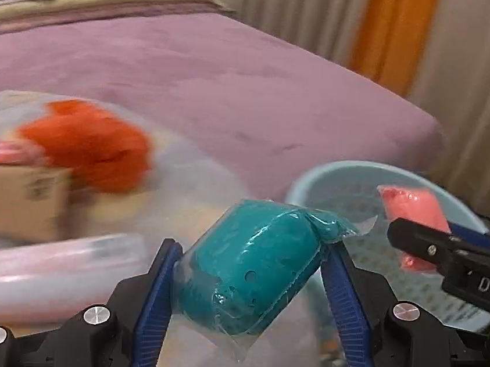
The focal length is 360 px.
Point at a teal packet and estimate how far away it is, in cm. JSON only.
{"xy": [248, 284], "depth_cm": 9.7}
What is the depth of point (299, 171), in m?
0.754
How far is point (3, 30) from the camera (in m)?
1.161
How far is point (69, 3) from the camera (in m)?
1.354
